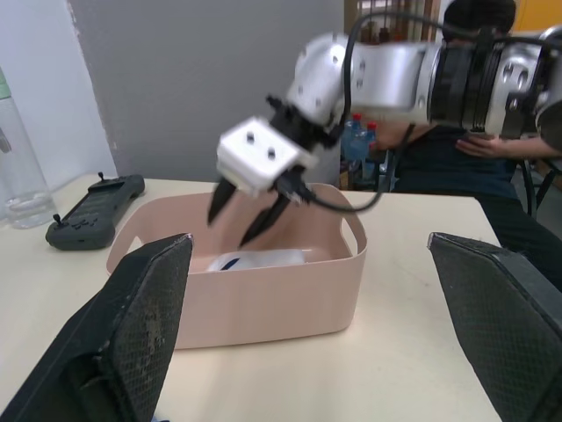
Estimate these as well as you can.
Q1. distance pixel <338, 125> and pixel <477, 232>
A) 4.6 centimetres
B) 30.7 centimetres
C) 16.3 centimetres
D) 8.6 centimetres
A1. B

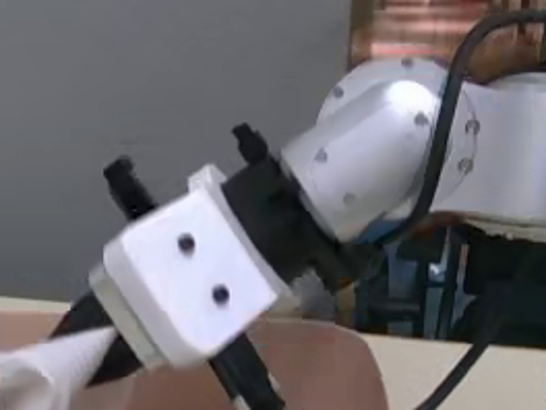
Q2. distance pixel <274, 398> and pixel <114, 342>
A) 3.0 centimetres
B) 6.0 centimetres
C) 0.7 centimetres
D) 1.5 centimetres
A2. B

